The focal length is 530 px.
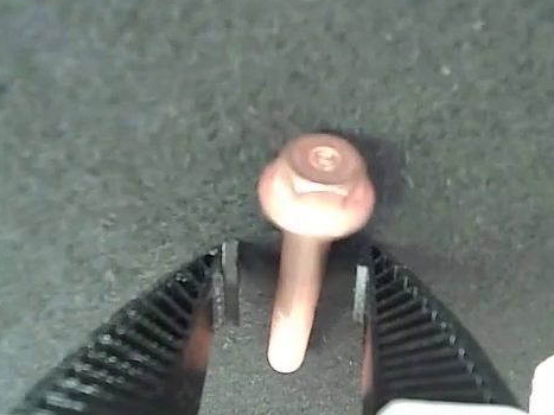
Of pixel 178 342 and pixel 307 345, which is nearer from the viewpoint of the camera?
pixel 178 342

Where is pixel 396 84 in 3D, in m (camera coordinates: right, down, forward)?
(0.022, -0.022, 0.097)

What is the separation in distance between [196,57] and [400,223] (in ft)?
0.19

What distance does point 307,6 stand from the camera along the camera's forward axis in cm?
8.9

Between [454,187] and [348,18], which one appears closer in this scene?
[348,18]

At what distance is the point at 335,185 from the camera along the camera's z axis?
9.4cm

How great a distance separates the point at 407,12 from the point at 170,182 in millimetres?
59

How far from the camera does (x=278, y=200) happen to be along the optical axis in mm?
97

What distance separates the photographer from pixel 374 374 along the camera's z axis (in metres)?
0.09

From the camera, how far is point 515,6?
0.09 m

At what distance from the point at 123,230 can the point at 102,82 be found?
3.9 centimetres

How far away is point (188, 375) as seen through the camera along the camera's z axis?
0.10 meters

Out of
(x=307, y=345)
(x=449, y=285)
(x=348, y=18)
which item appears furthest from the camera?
(x=307, y=345)

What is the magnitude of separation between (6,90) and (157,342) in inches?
2.20

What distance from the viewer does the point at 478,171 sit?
109 millimetres

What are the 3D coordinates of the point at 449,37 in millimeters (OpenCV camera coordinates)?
(30, -29, 91)

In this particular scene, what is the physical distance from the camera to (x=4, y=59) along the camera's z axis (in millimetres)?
100

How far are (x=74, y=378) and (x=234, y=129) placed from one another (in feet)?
0.17

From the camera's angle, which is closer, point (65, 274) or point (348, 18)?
point (348, 18)

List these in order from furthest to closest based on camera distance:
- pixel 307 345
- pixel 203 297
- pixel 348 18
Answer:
1. pixel 307 345
2. pixel 203 297
3. pixel 348 18

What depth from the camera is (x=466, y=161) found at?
0.354 feet

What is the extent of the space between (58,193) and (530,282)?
0.11 metres

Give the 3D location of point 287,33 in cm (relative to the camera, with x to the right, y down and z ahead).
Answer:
(0.2, -3.0, 9.2)
